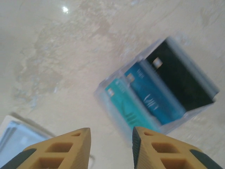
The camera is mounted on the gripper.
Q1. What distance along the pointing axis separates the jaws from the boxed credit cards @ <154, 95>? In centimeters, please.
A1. Around 8.3 centimeters to go.

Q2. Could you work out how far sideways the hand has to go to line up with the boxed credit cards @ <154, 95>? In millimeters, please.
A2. Probably 53 millimeters right.

